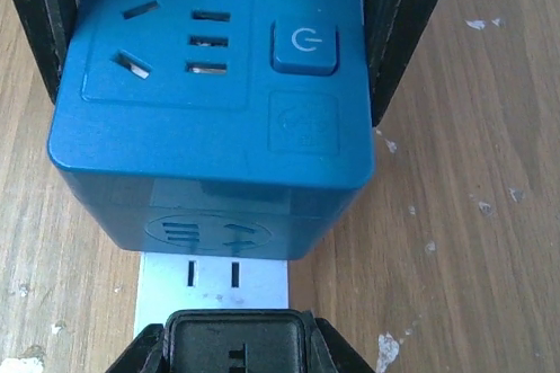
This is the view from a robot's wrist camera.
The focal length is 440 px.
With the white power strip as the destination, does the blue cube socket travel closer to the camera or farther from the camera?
Farther.
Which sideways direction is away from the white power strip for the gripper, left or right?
Right.
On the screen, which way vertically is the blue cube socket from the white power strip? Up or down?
Up.
